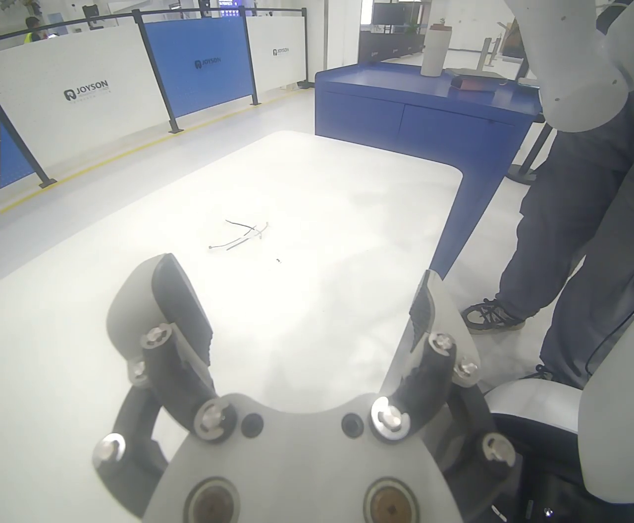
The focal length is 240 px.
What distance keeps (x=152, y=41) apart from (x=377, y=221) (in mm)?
3315

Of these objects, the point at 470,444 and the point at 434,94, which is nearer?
the point at 470,444

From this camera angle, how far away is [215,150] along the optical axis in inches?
94.92

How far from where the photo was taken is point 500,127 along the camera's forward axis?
1.814 feet

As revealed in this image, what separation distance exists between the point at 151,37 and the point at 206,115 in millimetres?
1025

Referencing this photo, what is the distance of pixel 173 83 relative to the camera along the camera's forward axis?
8.527 feet

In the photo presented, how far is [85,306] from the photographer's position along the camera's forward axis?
1.091 feet

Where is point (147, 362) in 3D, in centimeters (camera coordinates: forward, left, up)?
(6.8, 4.7, -3.0)

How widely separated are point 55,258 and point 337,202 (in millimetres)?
543

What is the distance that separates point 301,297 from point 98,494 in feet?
0.93

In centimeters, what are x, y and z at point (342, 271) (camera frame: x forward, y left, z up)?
(36.9, -5.4, -1.6)

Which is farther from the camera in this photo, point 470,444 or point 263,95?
point 263,95

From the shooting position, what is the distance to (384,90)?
2.156ft

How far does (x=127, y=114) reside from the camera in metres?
2.39

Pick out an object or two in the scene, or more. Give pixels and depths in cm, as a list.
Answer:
- table (346, 197): 52.0 cm
- cabinet (420, 103): 62.8 cm

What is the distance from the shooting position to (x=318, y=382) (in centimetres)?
25.7

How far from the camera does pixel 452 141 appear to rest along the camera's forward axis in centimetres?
63.2

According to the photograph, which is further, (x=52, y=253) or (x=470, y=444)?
(x=52, y=253)
